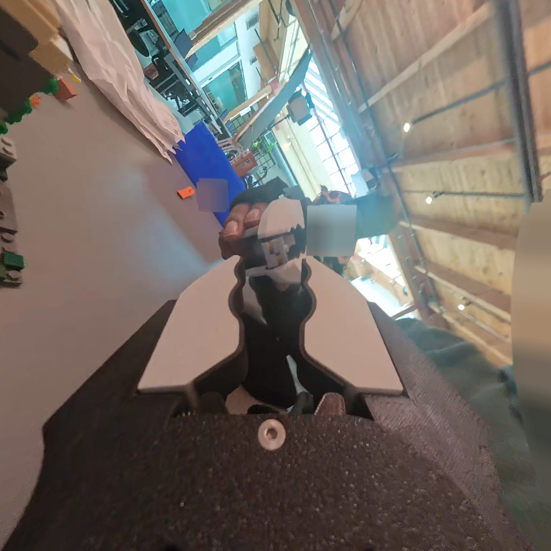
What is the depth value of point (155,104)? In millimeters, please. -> 455
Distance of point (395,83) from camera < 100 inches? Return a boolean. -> False
